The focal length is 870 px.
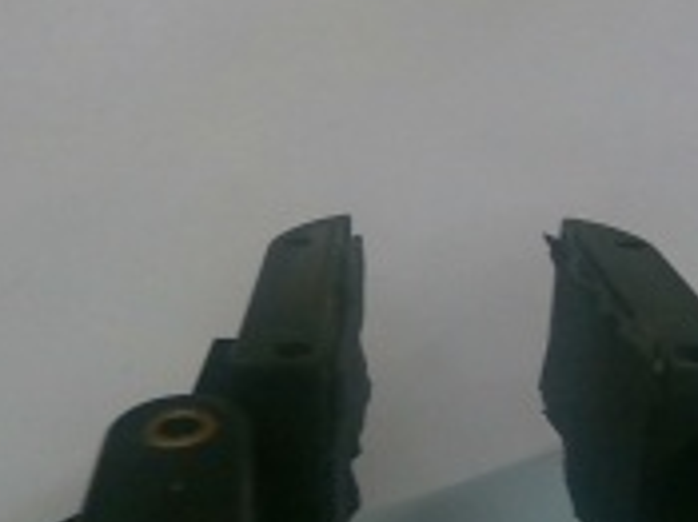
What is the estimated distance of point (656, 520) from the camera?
0.259ft

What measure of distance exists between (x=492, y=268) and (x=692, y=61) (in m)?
0.075

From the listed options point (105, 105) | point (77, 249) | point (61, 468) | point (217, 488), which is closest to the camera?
point (217, 488)

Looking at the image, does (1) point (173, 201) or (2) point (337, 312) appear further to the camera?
(1) point (173, 201)

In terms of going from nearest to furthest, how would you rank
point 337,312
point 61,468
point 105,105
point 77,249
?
point 337,312
point 61,468
point 77,249
point 105,105

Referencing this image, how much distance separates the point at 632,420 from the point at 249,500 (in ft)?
0.121

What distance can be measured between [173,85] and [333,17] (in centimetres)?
4.4

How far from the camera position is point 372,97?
20.4 centimetres

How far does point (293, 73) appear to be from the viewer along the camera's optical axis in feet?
0.693

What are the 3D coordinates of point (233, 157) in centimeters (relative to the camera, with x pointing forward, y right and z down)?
(19.9, -2.6, -2.4)

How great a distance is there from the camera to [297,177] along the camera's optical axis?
19.4cm

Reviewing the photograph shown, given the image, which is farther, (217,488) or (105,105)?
(105,105)

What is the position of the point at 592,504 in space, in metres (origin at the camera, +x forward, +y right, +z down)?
(0.091, 0.026, 0.026)

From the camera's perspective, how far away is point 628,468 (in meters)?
0.081

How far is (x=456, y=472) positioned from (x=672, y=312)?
0.079m

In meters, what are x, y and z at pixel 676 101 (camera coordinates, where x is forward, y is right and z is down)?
(0.195, 0.075, -0.036)

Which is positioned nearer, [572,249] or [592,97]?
[572,249]

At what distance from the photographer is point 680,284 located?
0.293ft

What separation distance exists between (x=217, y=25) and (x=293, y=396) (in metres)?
0.165

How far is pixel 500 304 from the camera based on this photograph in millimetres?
171

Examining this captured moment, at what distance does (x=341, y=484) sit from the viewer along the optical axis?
0.275ft

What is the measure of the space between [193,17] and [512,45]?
0.270 feet

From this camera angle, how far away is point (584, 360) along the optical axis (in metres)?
0.094
